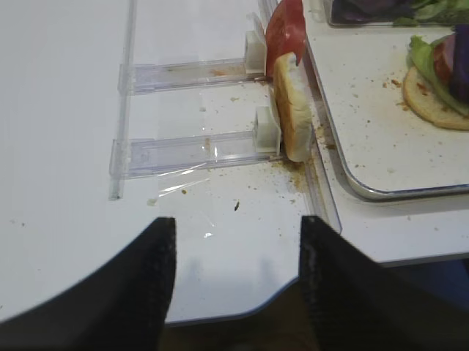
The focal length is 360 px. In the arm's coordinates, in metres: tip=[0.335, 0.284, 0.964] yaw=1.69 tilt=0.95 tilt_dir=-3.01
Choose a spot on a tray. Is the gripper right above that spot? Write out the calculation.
Tray: at (366, 191)
Spot straight below the gripper: (238, 323)
Offset right in the image ≈ 0.106 m
Offset up in the image ≈ 0.094 m
Image right, in the arm's axes = (cos(yaw), sin(yaw)) = (cos(1.69), sin(1.69)) = (-0.119, 0.993)
Image up, in the arm's axes = (-sin(yaw), cos(yaw)) = (-0.993, -0.119)
Move = offset right × image right + offset up × image up = 0.106 × (-0.119, 0.993) + 0.094 × (-0.993, -0.119) = (-0.106, 0.094) m
Goal = tip + move = (0.335, 0.284) + (-0.106, 0.094) = (0.229, 0.378) m
Length of the move = √((-0.106)² + 0.094²) = 0.142 m
Lined up (within 0.02 m)? 0.142 ≥ 0.02, so no
